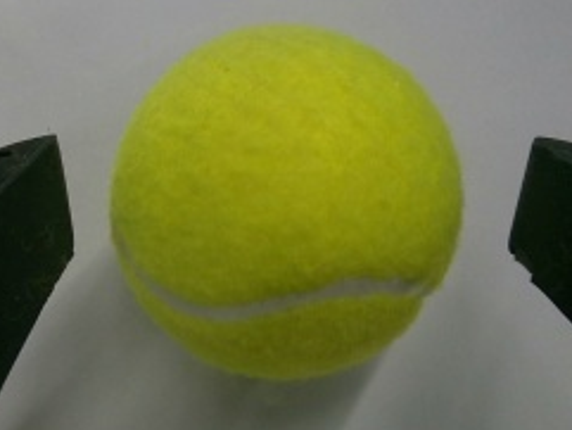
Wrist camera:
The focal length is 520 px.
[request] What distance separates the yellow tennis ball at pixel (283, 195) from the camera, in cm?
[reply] about 7.1 cm
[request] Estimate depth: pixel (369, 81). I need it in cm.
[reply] about 7.9 cm
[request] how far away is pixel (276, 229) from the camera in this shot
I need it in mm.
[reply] about 71 mm
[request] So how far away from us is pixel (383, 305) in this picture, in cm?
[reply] about 8.0 cm
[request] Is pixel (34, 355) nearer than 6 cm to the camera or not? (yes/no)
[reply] no
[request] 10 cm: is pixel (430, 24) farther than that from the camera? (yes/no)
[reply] yes
